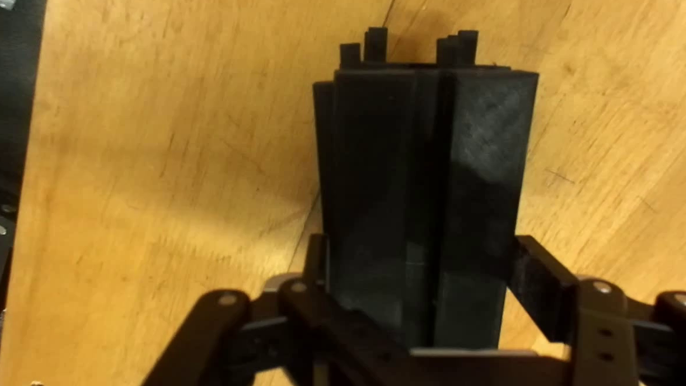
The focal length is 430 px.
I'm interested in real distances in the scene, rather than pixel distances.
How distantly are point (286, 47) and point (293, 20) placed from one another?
12 mm

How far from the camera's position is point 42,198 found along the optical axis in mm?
222

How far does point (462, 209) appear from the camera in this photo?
0.469 ft

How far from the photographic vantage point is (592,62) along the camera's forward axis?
0.203m

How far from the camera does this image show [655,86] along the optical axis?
0.207 metres

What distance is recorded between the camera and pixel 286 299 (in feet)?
0.374

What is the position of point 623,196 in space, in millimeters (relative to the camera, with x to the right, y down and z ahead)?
(147, 2, 226)

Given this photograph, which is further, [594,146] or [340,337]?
[594,146]

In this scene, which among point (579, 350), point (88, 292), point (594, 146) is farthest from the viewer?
point (88, 292)

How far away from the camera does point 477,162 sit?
0.453ft

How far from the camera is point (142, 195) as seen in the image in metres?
0.222

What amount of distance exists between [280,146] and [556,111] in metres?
0.137

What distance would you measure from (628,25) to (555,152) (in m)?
0.064

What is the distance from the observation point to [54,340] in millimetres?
251

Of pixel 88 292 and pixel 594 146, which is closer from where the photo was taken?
pixel 594 146

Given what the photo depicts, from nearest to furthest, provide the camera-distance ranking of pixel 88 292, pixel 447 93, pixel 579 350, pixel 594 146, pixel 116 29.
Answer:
pixel 579 350 < pixel 447 93 < pixel 116 29 < pixel 594 146 < pixel 88 292

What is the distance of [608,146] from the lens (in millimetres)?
217

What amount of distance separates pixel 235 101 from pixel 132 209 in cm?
8.1

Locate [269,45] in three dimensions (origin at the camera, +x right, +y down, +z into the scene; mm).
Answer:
(-34, -68, 199)

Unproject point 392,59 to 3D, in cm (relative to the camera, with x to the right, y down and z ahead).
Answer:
(2.3, -6.3, 20.2)

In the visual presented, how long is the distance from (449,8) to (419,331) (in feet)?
0.465

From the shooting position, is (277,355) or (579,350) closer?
(579,350)

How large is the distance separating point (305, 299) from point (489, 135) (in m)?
0.076
